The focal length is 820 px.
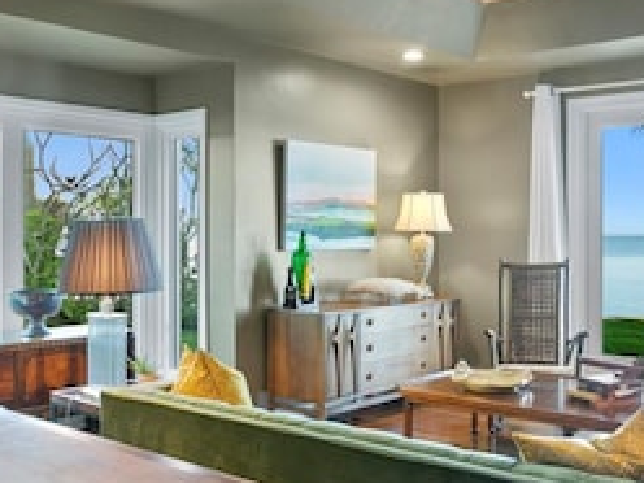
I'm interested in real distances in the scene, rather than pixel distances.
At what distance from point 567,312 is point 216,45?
9.95ft

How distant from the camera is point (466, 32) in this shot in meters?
5.93

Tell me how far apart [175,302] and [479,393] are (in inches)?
113

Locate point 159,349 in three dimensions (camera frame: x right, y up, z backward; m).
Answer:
(-1.20, -0.80, -6.19)

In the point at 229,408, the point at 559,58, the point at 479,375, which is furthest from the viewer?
the point at 559,58

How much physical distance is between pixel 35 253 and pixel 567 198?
13.1ft

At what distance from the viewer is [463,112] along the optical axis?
705 centimetres

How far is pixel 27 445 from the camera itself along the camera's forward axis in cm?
205

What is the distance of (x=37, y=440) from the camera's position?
2.10 metres

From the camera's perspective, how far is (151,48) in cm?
507

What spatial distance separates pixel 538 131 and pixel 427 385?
294 centimetres

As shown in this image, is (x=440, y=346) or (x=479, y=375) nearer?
(x=479, y=375)

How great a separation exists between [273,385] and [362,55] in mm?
2449

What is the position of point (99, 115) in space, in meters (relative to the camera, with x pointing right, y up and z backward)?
(-1.55, 0.89, -5.81)

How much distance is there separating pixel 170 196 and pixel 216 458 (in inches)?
140

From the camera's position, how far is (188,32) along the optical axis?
203 inches

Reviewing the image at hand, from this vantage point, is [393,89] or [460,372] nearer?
[460,372]

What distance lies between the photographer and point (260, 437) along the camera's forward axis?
270 centimetres

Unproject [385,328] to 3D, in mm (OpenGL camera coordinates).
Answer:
(461, -616, -5867)

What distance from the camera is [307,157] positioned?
5895 mm

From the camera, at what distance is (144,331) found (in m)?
6.23

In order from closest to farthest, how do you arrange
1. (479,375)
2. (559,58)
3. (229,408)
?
(229,408) < (479,375) < (559,58)
